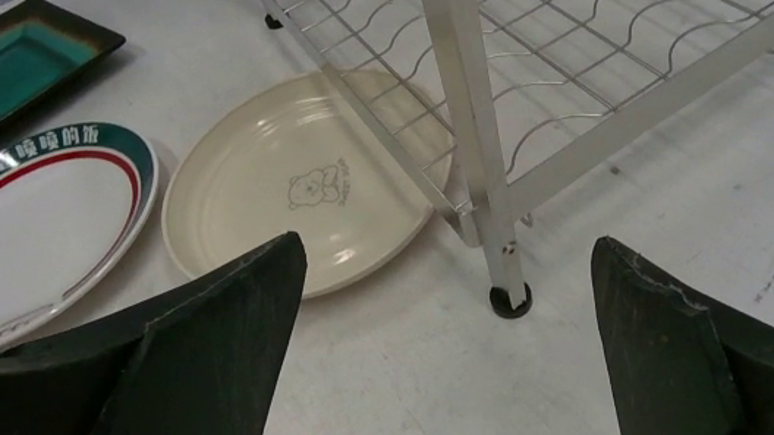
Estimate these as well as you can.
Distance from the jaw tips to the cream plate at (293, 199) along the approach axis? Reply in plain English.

About 16.0 cm along the axis.

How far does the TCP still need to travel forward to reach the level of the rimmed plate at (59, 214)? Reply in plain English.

Roughly 16.8 cm.

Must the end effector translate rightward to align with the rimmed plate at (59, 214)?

No

